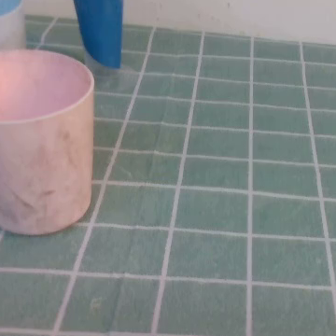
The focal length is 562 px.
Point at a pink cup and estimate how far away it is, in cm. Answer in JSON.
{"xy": [27, 138], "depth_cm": 25.8}
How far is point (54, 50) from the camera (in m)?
0.473
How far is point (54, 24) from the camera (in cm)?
50.8
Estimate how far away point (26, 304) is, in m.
0.280
